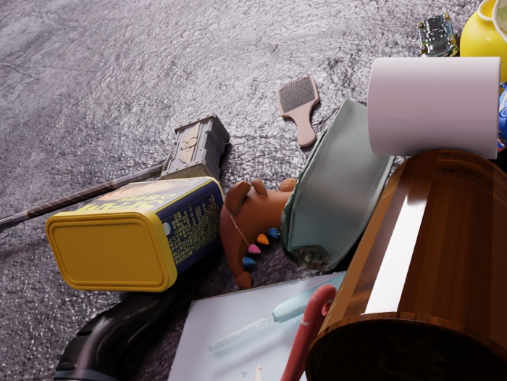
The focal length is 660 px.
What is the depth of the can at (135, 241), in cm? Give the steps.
Edges: (46, 237), (219, 223)
True span parallel to the image plane ≈ 16.4 cm
Apparent span = √((219 − 46)² + (237 − 223)²) = 174 px
Depth = focal length × true span / apparent span = 660 × 16.4 / 174 = 62.2 cm
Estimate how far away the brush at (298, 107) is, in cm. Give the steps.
Edges: (293, 80), (311, 145)
True span parallel to the image plane ≈ 7.7 cm
Apparent span = √((311 − 293)² + (145 − 80)²) = 67 px
Depth = focal length × true span / apparent span = 660 × 7.7 / 67 = 75.9 cm
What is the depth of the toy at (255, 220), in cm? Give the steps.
Edges: (284, 179), (243, 289)
True span parallel to the image plane ≈ 10.8 cm
Apparent span = √((284 − 243)² + (289 − 179)²) = 117 px
Depth = focal length × true span / apparent span = 660 × 10.8 / 117 = 60.9 cm
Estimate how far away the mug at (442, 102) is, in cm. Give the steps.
Edges: (367, 109), (498, 110)
True span parallel to the image plane ≈ 10.1 cm
Apparent span = √((498 − 367)² + (110 − 109)²) = 131 px
Depth = focal length × true span / apparent span = 660 × 10.1 / 131 = 50.9 cm
